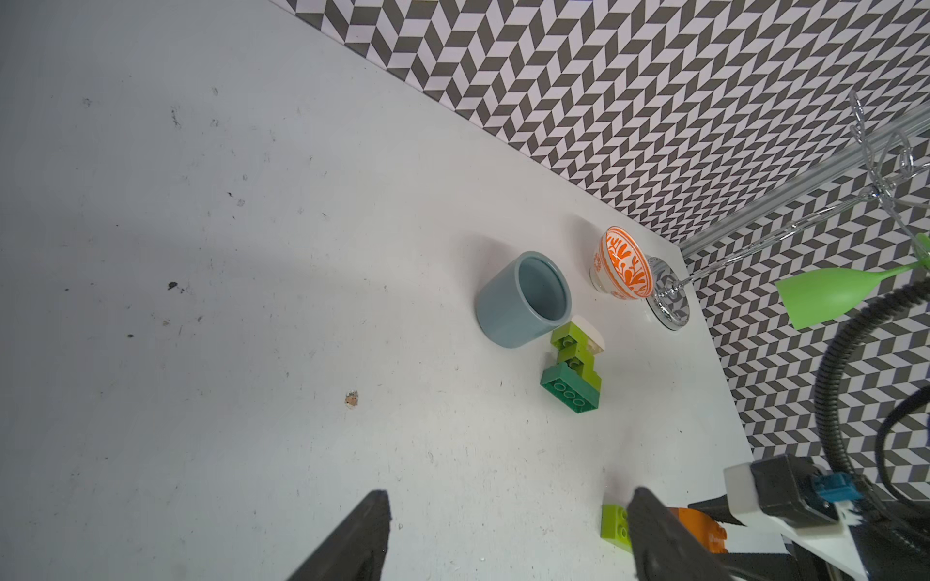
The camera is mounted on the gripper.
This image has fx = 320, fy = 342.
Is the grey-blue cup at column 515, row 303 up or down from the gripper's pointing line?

down

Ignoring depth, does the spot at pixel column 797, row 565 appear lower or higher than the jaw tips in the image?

Lower.

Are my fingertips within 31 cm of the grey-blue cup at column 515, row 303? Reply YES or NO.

YES.

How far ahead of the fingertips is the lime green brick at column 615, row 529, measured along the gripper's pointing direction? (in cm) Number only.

14.6

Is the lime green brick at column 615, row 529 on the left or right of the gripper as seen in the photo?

right

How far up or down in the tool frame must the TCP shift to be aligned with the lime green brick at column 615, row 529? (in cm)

down 25.7

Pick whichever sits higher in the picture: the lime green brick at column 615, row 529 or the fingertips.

The fingertips.

